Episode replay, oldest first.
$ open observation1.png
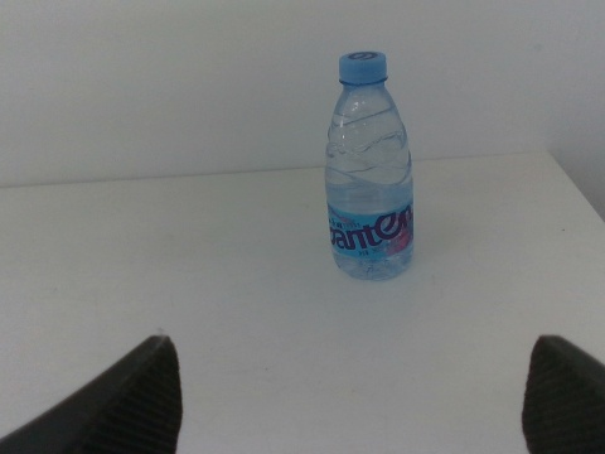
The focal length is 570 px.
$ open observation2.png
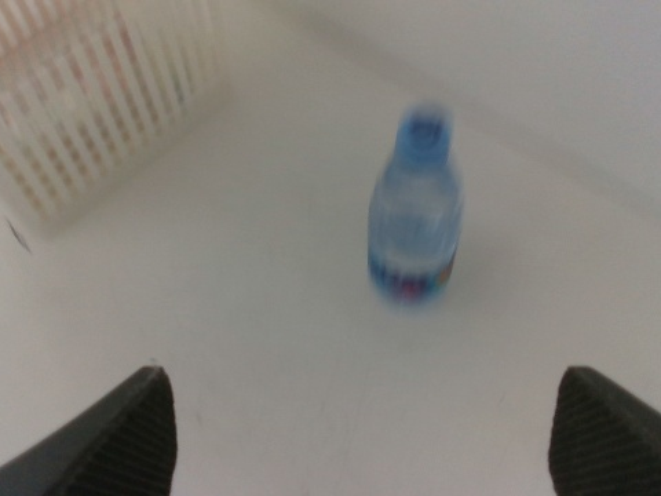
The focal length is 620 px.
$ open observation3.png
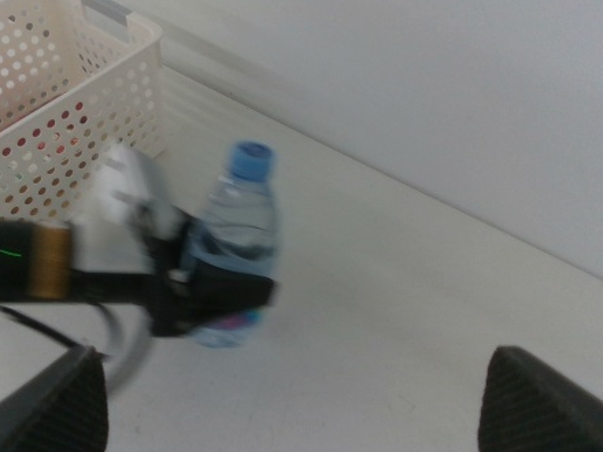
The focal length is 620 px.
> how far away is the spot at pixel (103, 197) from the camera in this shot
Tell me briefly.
I'd estimate 16 in.
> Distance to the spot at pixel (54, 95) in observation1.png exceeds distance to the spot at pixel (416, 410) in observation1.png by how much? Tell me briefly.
The spot at pixel (54, 95) in observation1.png is farther by 12 in.
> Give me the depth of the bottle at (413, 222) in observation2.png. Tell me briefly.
Close to 16 in.
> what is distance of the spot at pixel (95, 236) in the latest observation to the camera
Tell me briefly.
About 16 in.
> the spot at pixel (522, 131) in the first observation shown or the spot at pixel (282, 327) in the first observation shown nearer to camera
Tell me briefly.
It's the spot at pixel (282, 327) in the first observation shown.
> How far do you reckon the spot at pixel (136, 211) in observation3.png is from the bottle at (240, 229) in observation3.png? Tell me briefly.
approx 3 in
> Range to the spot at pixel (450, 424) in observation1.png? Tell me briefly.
It's roughly 12 in from the lens.
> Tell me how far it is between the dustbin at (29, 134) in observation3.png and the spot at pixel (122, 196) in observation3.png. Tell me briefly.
That's roughly 7 in.
